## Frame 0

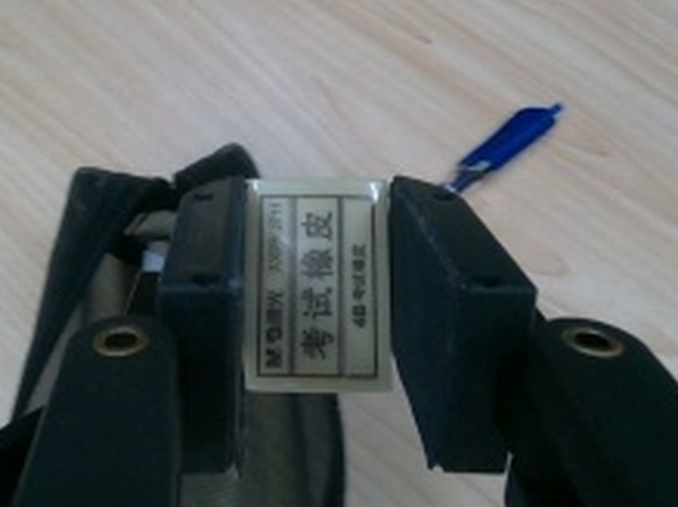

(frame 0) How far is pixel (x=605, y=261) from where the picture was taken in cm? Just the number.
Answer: 29.9
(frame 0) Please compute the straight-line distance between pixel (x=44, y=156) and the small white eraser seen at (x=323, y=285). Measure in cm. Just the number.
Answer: 23.5
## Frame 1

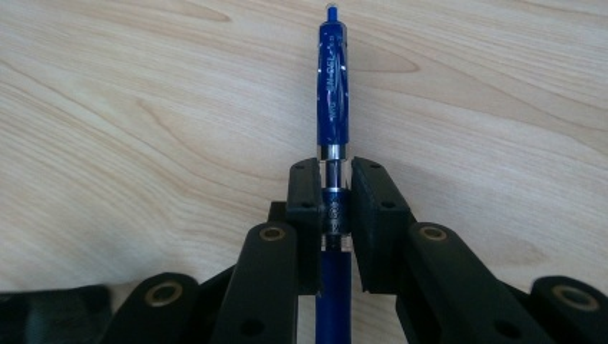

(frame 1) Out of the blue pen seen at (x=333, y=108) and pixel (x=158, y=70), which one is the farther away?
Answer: pixel (x=158, y=70)
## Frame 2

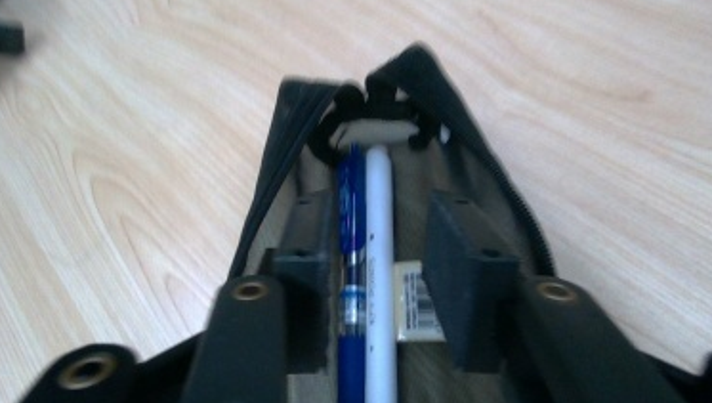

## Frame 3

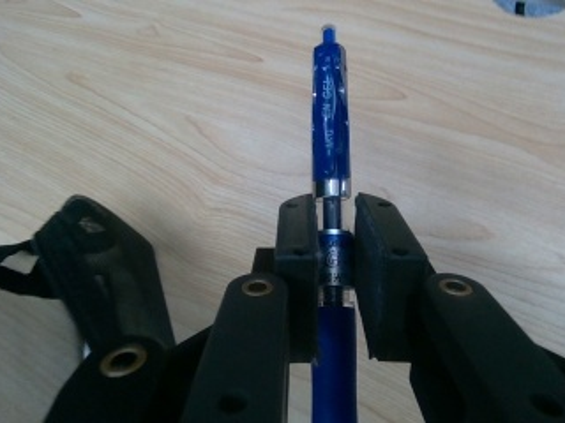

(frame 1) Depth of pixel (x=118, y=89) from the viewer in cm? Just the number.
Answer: 15.9
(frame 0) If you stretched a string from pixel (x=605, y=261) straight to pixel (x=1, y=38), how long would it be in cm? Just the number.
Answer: 30.1
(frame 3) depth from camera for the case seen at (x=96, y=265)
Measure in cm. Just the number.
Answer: 14.8
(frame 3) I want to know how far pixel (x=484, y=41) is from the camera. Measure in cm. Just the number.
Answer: 22.2
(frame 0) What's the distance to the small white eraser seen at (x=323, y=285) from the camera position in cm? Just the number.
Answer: 10.1
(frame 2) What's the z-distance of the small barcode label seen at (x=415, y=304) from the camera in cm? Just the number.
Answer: 17.2
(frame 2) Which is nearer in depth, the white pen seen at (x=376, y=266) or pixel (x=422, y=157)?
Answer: white pen seen at (x=376, y=266)
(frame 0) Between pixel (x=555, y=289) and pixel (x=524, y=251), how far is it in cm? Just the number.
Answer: 1.9
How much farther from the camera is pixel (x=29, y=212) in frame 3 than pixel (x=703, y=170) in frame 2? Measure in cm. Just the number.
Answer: 6.6
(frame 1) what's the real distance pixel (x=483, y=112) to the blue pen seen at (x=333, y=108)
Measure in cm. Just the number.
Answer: 7.7
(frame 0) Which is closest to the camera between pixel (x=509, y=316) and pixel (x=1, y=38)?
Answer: pixel (x=509, y=316)
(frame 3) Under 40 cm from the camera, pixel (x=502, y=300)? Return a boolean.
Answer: True
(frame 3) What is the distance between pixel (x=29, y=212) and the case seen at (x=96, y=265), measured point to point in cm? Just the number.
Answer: 13.9
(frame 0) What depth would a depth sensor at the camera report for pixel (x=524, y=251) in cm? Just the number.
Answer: 29.7
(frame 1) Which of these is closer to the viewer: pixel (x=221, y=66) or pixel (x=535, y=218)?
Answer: pixel (x=535, y=218)
